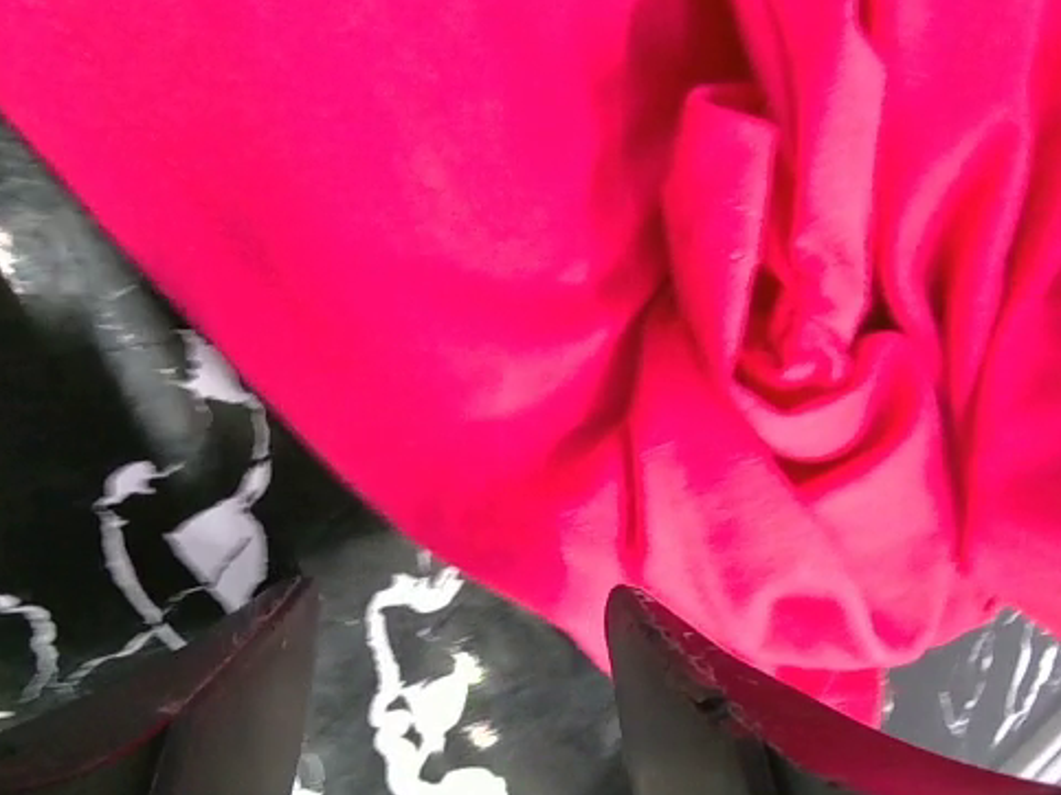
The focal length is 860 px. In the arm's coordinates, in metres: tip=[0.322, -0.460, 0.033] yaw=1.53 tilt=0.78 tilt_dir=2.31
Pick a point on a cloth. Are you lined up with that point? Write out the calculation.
Cloth: at (734, 293)
Going straight down, the gripper lands at: (401, 571)
Error right in the image ≈ 0.043 m
Error up in the image ≈ 0.054 m
Image right, in the arm's axes = (cos(yaw), sin(yaw)) = (cos(1.53), sin(1.53)) = (0.041, 0.999)
Image up, in the arm's axes = (-sin(yaw), cos(yaw)) = (-0.999, 0.041)
Move = error right × image right + error up × image up = 0.043 × (0.041, 0.999) + 0.054 × (-0.999, 0.041) = (-0.052, 0.045) m
New position = tip + move = (0.322, -0.460) + (-0.052, 0.045) = (0.270, -0.415) m
Distance to move = √((-0.052)² + 0.045²) = 0.069 m
Lined up (within 0.02 m)? 0.069 ≥ 0.02, so no
